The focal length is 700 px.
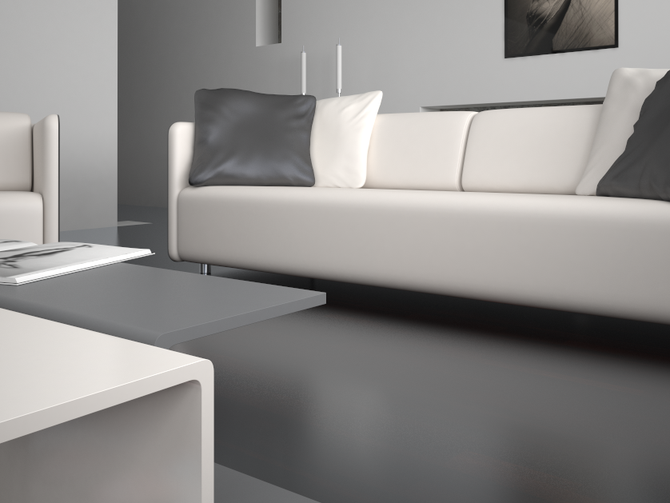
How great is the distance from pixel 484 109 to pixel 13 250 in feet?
13.8

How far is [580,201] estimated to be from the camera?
2021 mm

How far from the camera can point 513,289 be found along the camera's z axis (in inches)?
84.3

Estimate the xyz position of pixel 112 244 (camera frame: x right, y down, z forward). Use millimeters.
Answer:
(-1291, -45, 4127)

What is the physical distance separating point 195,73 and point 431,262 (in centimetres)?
492

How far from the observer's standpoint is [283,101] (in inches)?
124

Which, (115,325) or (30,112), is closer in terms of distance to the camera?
(115,325)

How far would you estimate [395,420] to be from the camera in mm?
1411

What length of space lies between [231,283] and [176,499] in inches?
16.0

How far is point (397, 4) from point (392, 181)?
102 inches

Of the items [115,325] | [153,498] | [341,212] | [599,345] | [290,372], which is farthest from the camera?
[341,212]

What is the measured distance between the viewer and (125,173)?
7444 mm

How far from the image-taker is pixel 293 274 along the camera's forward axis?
269 cm

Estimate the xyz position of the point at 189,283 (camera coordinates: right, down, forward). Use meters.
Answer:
(-0.22, 0.05, 1.08)

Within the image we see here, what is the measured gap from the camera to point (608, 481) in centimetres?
115

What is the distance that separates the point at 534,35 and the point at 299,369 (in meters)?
3.47

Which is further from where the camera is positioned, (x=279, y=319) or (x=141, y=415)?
(x=279, y=319)

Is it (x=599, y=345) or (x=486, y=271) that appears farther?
(x=486, y=271)

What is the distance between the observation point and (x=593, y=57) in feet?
13.9

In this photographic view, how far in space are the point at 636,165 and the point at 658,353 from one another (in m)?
0.61

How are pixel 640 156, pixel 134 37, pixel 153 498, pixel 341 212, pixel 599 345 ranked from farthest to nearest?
pixel 134 37, pixel 341 212, pixel 640 156, pixel 599 345, pixel 153 498

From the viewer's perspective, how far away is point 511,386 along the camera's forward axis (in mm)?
1605

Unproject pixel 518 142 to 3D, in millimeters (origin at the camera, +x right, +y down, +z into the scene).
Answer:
(713, -420, 2698)
